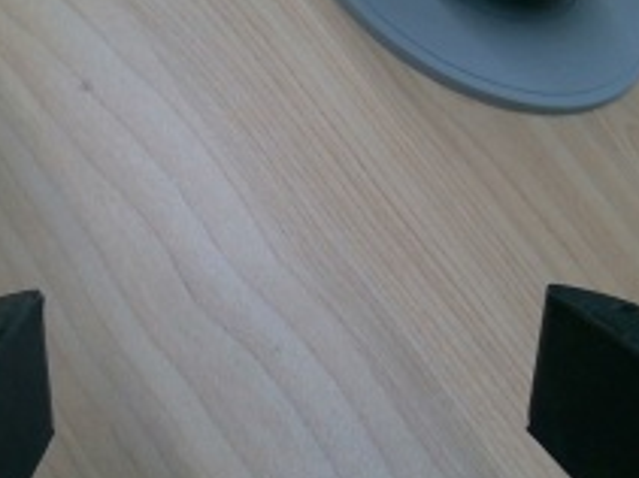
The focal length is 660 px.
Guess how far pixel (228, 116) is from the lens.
About 19.8 centimeters.
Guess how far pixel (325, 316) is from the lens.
About 18.1 centimeters.
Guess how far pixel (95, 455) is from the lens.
About 14.3 centimeters.
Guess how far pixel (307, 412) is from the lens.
About 16.7 centimeters.
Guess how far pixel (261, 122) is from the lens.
About 20.2 centimeters.
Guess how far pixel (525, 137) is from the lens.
About 24.4 centimeters.
